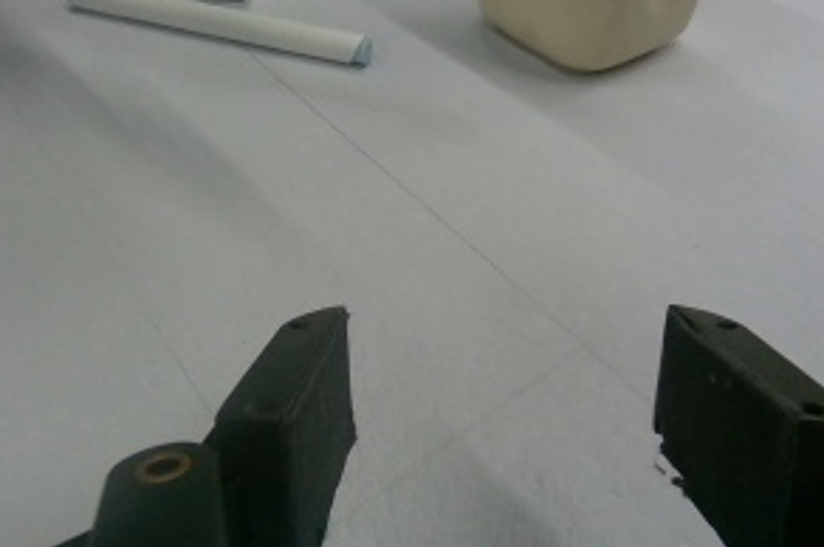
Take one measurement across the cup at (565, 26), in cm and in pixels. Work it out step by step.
Real size ≈ 8.7 cm
Opposite edges: (492, 26), (687, 26)
Size in pixels = 687 - 492 = 195 px
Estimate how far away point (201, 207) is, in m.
0.202
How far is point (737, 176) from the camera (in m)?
0.229
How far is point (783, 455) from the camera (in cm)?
7.1
